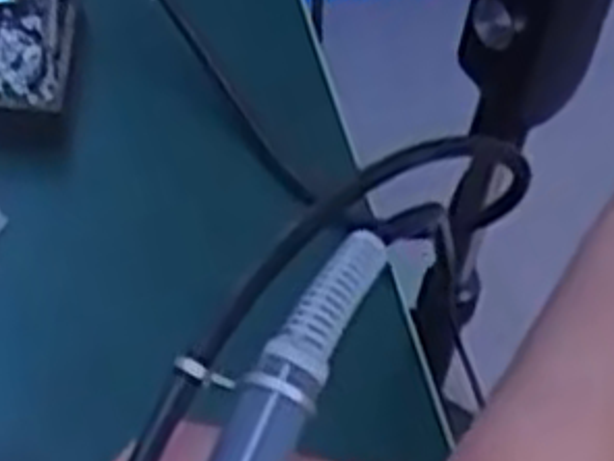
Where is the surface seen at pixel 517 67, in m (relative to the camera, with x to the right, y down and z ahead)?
(0.115, -0.089, 0.791)

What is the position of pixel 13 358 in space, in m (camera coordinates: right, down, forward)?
(-0.082, 0.036, 0.396)

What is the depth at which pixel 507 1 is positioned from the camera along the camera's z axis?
2.526ft

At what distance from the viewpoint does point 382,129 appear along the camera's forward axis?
1617 mm

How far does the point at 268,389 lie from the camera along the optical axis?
256 mm

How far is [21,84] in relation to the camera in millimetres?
450

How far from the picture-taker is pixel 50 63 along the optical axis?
1.485ft

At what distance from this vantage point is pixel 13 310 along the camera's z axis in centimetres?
40.7

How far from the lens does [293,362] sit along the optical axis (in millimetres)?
260

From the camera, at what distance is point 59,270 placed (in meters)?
0.42

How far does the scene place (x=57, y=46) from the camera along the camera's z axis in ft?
1.51

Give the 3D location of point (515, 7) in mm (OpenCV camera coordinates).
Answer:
(111, -119, 770)
